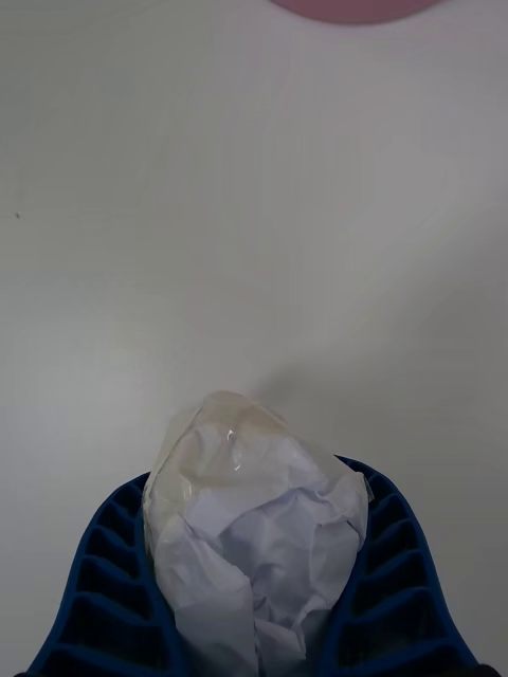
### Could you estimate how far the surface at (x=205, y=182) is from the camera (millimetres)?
Approximately 192 mm

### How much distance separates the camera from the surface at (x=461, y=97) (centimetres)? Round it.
Approximately 20 cm

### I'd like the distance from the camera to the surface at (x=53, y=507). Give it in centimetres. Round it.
Approximately 18 cm

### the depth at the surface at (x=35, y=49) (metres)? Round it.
Approximately 0.20 m

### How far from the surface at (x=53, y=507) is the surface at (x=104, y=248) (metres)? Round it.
Approximately 0.12 m

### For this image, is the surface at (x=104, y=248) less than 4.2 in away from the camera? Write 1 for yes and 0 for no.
0

